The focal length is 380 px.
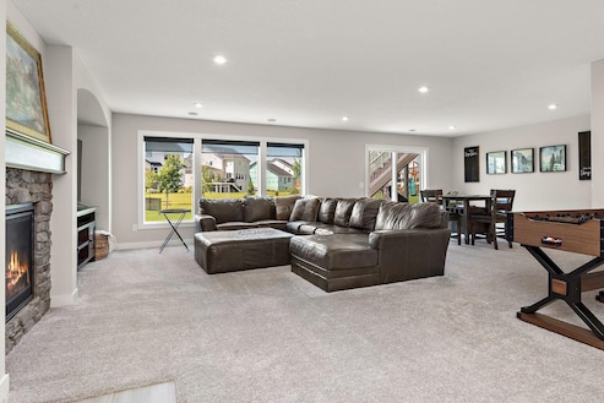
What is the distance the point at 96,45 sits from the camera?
347 cm

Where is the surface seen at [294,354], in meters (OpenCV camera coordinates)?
(-0.04, 0.95, 2.44)

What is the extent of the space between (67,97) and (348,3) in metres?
2.59

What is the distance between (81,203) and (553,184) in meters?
8.20

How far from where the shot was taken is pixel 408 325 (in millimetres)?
2878

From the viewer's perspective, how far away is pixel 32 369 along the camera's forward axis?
2365mm

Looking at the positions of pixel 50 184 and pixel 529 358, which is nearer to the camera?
pixel 529 358

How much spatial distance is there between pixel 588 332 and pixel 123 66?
471 cm

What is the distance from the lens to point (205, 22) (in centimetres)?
294

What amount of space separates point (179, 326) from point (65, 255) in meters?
1.42

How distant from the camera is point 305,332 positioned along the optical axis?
2.79 m

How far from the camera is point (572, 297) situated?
2665 mm

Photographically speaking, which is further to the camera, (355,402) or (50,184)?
(50,184)

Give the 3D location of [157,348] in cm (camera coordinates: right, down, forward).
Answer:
(-93, 95, 261)

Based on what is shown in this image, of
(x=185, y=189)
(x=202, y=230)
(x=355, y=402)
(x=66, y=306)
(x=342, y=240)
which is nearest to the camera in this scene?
(x=355, y=402)

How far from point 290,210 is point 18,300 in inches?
184

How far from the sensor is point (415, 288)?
3876mm

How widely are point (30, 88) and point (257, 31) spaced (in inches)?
70.9

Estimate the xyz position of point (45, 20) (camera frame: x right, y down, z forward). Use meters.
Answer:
(-1.93, -1.38, 2.97)

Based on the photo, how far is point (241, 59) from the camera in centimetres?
378

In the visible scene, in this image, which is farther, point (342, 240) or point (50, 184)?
point (342, 240)

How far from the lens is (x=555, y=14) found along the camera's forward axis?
2.63 meters

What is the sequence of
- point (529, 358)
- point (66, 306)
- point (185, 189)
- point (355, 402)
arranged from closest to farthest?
point (355, 402) → point (529, 358) → point (66, 306) → point (185, 189)
